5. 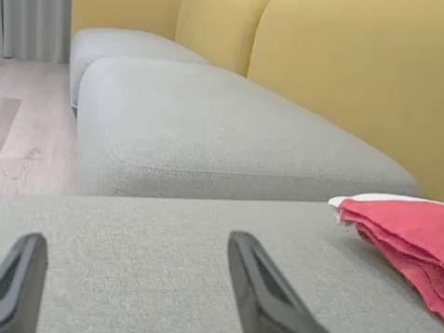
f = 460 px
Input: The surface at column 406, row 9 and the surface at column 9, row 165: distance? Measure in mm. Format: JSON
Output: {"answer_mm": 1161}
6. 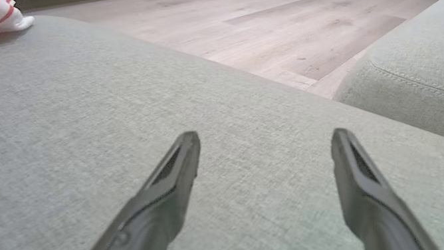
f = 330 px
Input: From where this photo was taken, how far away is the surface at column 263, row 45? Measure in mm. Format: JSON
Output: {"answer_mm": 1426}
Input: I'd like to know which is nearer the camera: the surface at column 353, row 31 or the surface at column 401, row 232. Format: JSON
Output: {"answer": "surface at column 401, row 232"}
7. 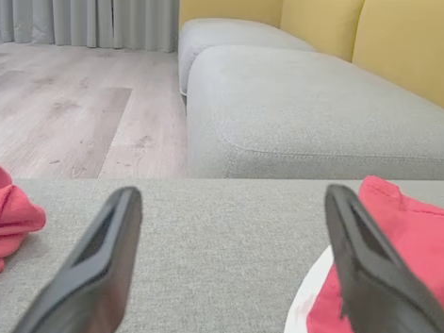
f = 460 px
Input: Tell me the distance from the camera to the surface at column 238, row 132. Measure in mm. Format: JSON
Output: {"answer_mm": 770}
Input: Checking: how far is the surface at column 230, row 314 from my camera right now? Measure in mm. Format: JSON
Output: {"answer_mm": 281}
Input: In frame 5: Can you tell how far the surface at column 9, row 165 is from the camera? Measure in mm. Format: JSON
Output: {"answer_mm": 1399}
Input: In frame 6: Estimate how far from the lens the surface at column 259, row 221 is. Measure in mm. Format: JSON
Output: {"answer_mm": 126}
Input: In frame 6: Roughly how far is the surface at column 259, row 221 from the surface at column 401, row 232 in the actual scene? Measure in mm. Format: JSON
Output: {"answer_mm": 66}
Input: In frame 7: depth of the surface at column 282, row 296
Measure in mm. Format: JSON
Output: {"answer_mm": 299}
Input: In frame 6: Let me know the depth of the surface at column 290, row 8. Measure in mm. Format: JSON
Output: {"answer_mm": 2001}
